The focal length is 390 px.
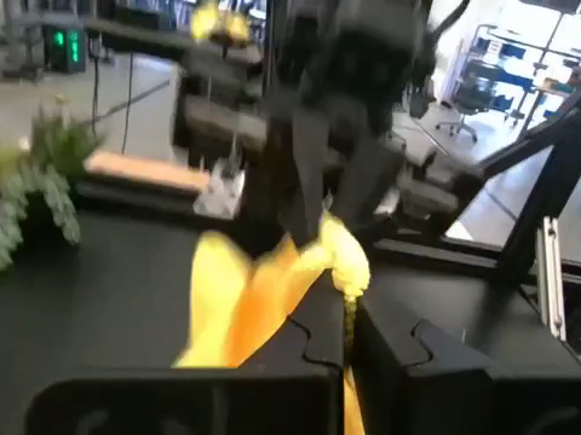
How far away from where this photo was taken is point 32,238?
0.42m

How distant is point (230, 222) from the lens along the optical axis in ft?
1.65

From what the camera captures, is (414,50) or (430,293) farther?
(430,293)

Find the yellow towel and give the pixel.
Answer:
[334,268]

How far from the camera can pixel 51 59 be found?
14.123ft

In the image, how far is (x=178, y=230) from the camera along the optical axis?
0.48 meters

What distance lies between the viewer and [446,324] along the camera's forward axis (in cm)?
42.2

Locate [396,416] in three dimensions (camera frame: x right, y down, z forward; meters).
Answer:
(0.017, 0.032, 0.062)

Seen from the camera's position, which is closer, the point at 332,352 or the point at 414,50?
the point at 332,352

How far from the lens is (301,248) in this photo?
174 mm

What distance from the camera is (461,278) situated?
51.3 centimetres

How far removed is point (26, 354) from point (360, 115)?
0.29 metres

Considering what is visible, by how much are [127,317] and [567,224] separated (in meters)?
3.73

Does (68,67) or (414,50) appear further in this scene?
(68,67)

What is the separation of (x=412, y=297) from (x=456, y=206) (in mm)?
243

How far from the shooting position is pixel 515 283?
52.8cm

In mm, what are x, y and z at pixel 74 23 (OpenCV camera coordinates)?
(-2357, -2123, 4371)

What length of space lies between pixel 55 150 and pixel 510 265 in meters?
0.57
